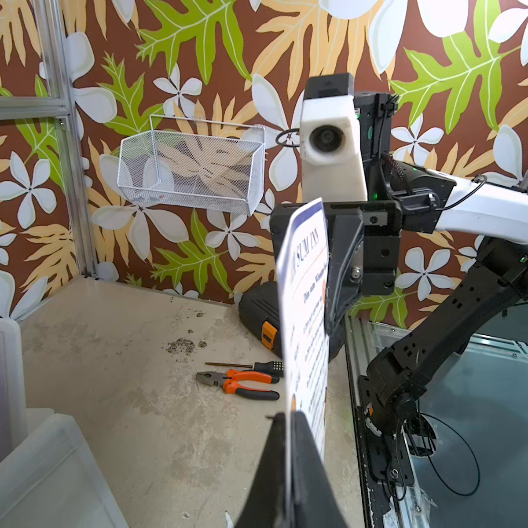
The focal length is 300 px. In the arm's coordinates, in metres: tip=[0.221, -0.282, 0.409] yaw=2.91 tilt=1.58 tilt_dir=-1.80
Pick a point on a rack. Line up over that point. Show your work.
Rack: pixel (53, 461)
Spot straight below the gripper: (291, 428)
Error right in the image ≈ -0.182 m
Error up in the image ≈ 0.099 m, ignoring height (the point only appears below the landing spot because of the viewpoint)
Image right, in the arm's axes = (cos(yaw), sin(yaw)) = (cos(2.91), sin(2.91)) = (-0.973, 0.230)
Image up, in the arm's axes = (-sin(yaw), cos(yaw)) = (-0.230, -0.973)
Move = error right · image right + error up · image up = -0.182 · (-0.973, 0.230) + 0.099 · (-0.230, -0.973) = (0.154, -0.138) m
New position = tip + move = (0.221, -0.282) + (0.154, -0.138) = (0.375, -0.420) m
Length of the move = √(0.154² + (-0.138)²) = 0.207 m
Already lined up (within 0.02 m)? 0.207 ≥ 0.02, so no
